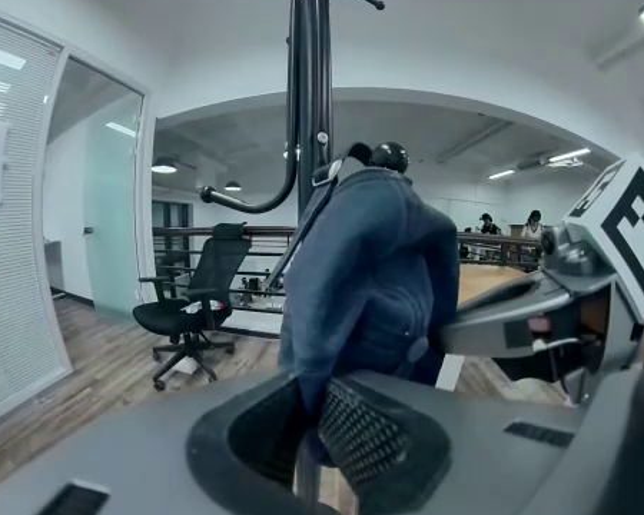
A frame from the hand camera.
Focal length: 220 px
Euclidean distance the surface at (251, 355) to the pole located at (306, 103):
1.75 m.
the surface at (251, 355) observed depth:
1.57 m.
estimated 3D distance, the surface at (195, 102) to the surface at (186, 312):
1.90 m.
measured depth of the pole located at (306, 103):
0.20 m.
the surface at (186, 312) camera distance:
1.20 m.
